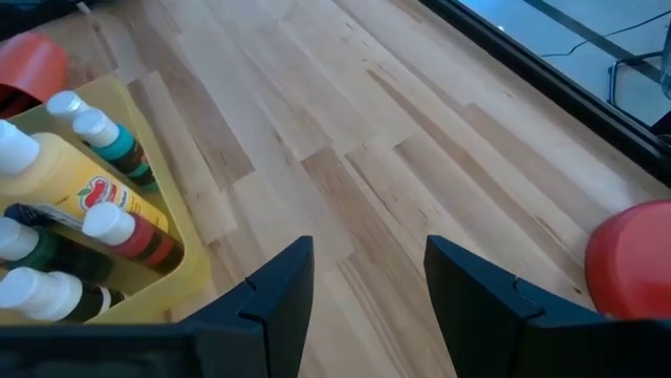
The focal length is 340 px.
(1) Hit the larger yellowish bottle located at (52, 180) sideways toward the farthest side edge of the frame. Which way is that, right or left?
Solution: right
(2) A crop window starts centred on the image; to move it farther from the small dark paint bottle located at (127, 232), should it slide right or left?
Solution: right
